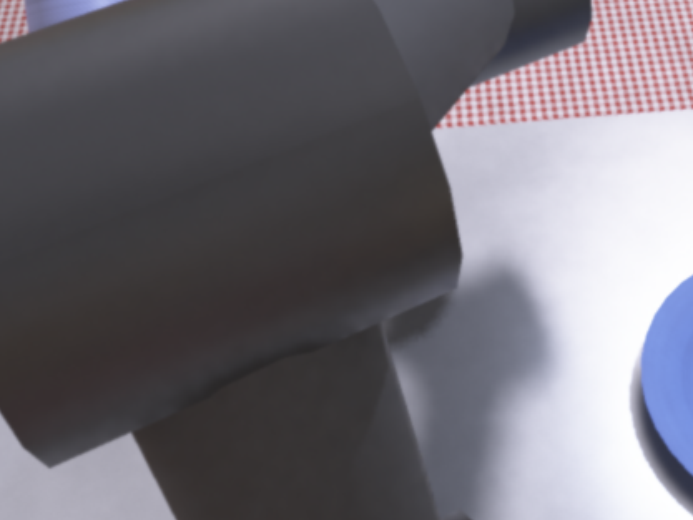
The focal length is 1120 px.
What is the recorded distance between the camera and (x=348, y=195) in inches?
9.09

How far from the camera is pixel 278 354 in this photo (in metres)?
0.255

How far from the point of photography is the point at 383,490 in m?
0.300

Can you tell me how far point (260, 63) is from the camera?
22.8cm

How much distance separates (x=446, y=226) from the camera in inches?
9.55

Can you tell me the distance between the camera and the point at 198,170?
0.734 ft

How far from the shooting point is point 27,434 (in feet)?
0.771

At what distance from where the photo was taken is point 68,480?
23.24 inches

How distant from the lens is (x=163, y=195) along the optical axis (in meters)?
0.222
